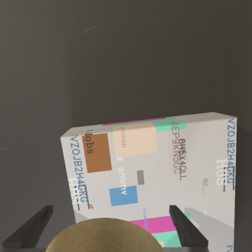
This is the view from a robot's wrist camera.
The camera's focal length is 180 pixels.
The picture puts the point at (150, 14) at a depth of 0.182 m.
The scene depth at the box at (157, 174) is 0.171 m.
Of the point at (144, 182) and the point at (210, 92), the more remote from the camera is the point at (210, 92).
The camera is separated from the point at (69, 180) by 0.167 m.
